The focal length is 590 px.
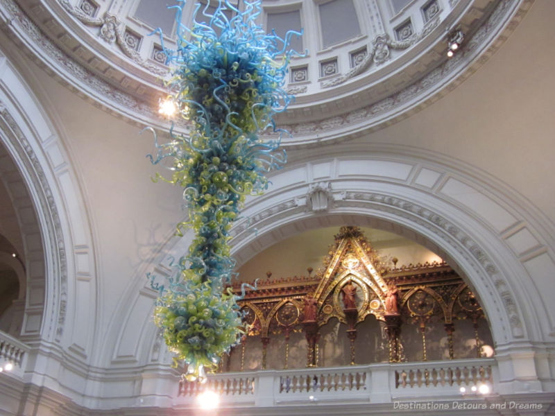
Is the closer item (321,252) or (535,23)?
(535,23)

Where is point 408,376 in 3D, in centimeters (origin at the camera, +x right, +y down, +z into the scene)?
(223, 286, 1004)

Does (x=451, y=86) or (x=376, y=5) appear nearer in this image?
(x=451, y=86)

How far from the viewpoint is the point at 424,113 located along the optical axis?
11133mm

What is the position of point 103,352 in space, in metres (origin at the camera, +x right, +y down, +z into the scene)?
(-3.40, 2.81, 11.49)

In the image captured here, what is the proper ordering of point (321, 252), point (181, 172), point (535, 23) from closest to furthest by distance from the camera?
point (181, 172) → point (535, 23) → point (321, 252)

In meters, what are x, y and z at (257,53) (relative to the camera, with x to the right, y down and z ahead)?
(-0.21, -1.61, 6.13)

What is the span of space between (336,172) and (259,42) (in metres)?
6.28

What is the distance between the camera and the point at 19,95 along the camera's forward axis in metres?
10.2

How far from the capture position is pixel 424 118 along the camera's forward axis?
11.2 m

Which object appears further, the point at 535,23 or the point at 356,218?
the point at 356,218

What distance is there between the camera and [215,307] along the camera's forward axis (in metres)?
4.78

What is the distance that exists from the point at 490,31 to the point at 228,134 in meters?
5.98

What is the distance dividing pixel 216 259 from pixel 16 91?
6.76m

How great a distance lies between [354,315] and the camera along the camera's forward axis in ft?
41.8

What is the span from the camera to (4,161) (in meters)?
10.1

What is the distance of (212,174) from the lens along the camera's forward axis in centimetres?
555

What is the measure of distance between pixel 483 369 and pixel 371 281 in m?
3.80

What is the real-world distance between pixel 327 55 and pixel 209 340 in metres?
9.71

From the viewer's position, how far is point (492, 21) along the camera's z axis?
968 centimetres

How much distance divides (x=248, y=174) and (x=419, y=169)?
6611 mm

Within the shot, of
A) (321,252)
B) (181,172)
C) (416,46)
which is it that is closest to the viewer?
(181,172)

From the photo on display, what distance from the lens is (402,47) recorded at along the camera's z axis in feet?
38.2
